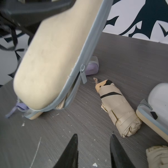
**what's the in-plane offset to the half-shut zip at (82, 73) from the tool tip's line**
Go 1.8cm left and 4.9cm up.

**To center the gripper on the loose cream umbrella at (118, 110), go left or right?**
Right, as far as I can tell.

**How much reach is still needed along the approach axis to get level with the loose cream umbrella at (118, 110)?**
12.2cm from the fingertips.

